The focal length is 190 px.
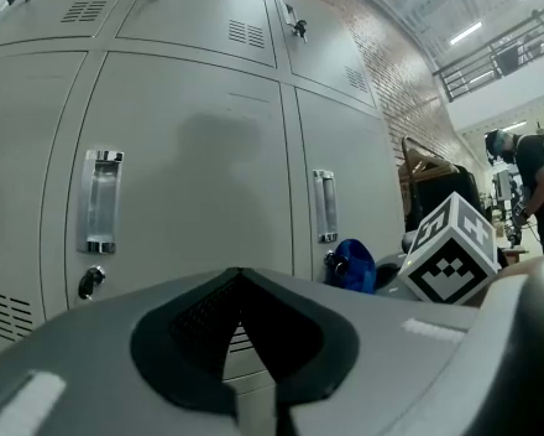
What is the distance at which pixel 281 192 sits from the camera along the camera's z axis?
0.800 feet

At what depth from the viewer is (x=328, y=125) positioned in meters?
0.30

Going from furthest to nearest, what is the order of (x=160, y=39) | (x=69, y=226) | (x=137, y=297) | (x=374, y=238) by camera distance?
(x=374, y=238)
(x=160, y=39)
(x=69, y=226)
(x=137, y=297)

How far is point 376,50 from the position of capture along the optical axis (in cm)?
183.5

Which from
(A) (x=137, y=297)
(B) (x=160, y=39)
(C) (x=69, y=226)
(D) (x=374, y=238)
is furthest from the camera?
(D) (x=374, y=238)

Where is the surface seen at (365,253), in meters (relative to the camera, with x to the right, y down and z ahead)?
(0.133, 0.053, 0.265)

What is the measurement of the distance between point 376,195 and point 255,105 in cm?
28.3

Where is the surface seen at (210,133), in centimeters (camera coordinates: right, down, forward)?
(-7.2, -10.1, 20.0)

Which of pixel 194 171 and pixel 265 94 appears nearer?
pixel 194 171

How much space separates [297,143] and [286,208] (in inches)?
3.98

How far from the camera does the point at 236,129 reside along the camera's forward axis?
0.22 metres

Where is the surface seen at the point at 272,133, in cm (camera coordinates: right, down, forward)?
(0.3, -11.7, 24.2)

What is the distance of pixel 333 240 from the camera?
0.28 metres

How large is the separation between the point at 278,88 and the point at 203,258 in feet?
0.89

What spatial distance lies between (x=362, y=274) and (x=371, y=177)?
0.20 meters

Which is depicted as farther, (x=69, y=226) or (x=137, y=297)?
(x=69, y=226)

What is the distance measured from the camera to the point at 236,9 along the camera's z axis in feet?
0.73

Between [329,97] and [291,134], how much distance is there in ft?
0.48

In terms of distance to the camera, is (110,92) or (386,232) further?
(386,232)

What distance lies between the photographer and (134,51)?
144mm

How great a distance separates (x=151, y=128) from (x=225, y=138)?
0.09m

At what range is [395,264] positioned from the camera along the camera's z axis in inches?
8.80

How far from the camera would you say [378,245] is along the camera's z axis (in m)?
0.35
